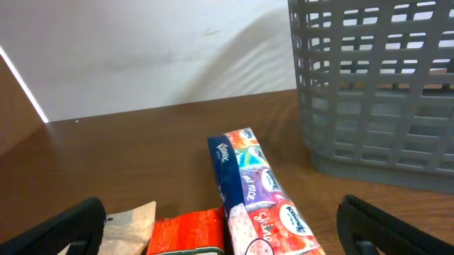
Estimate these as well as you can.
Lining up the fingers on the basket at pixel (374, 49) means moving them 0.13 m to the right and 0.05 m up.
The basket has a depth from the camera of 0.20 m.
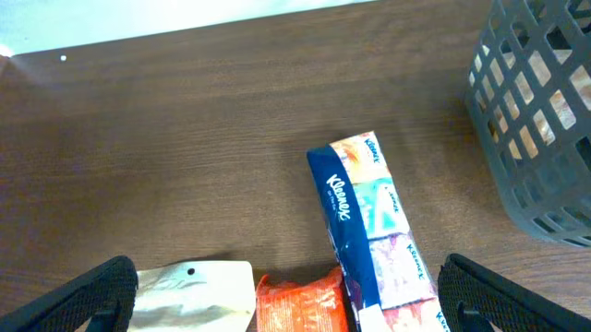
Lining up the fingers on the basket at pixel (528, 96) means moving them 0.18 m to the right and 0.02 m up.
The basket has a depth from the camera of 0.23 m.
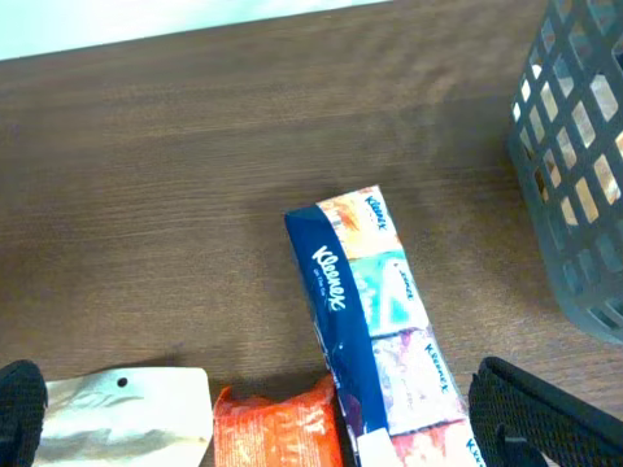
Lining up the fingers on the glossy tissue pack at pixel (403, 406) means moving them 0.08 m to the right and 0.12 m down.
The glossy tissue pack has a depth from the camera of 0.24 m.
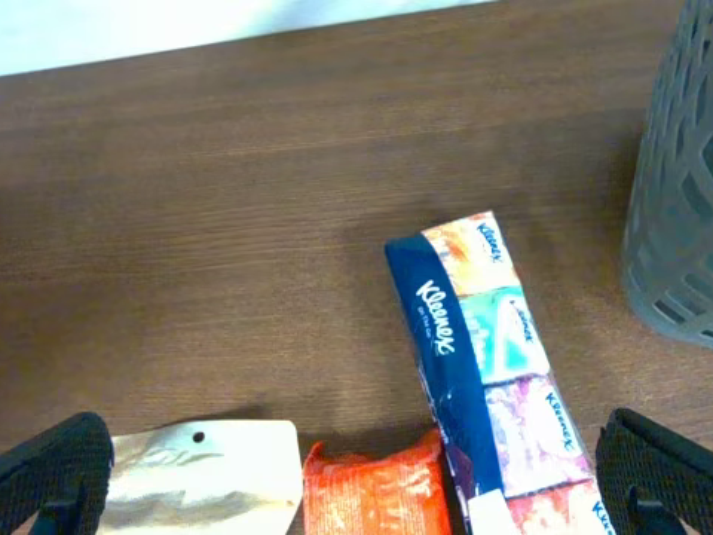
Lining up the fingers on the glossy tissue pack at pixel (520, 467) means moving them 0.08 m to the right and 0.12 m down.
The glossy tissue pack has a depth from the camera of 0.24 m.
